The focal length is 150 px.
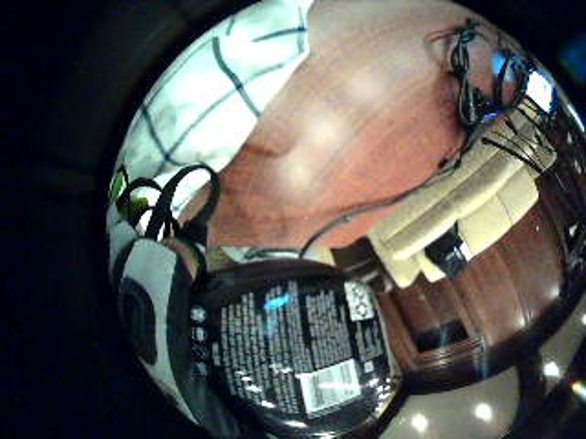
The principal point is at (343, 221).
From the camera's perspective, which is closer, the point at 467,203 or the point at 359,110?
the point at 359,110

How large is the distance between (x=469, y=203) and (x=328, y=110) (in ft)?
3.418

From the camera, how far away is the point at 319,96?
8.4 centimetres

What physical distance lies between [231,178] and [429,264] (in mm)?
1590

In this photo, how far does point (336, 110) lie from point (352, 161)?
0.203 ft

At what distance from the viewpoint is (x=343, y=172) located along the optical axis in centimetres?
16.2

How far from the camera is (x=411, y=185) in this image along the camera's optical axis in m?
0.241

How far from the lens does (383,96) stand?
0.097 metres

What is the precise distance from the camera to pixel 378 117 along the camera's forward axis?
117mm

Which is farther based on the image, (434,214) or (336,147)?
(434,214)

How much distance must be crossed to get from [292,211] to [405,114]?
0.568ft

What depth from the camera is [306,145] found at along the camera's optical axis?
0.386 ft

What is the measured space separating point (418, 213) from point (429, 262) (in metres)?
0.726

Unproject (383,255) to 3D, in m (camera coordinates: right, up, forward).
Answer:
(0.272, -0.231, 0.984)

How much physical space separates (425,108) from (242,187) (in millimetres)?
210

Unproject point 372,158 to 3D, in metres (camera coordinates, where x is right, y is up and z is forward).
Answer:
(0.033, 0.072, 0.159)

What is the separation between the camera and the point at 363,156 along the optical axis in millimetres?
152

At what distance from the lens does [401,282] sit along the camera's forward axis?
960 mm

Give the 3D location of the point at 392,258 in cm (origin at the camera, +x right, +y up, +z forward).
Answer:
(33.1, -25.3, 95.8)

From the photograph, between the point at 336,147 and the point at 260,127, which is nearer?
the point at 260,127

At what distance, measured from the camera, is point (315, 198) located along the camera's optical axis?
0.591ft

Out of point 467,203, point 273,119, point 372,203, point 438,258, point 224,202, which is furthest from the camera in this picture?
point 438,258

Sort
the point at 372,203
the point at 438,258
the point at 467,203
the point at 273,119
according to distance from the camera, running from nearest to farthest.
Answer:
the point at 273,119 < the point at 372,203 < the point at 467,203 < the point at 438,258
